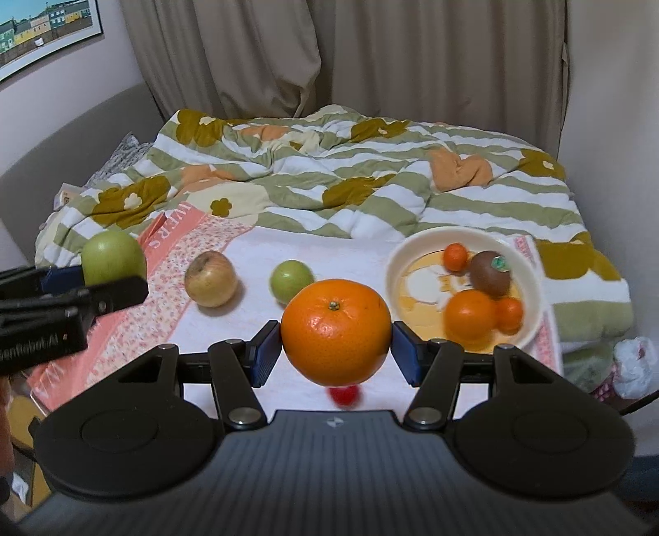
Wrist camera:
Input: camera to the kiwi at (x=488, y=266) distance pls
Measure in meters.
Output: About 0.328 m.
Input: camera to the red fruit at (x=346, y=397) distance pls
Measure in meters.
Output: About 0.269 m.
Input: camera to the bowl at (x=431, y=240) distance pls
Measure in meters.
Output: About 0.398 m.
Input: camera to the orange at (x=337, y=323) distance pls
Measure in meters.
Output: About 0.124 m.
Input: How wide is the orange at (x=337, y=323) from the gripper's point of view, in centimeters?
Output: About 4.8 cm.
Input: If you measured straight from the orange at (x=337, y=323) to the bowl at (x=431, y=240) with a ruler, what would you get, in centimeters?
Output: About 30.6 cm.
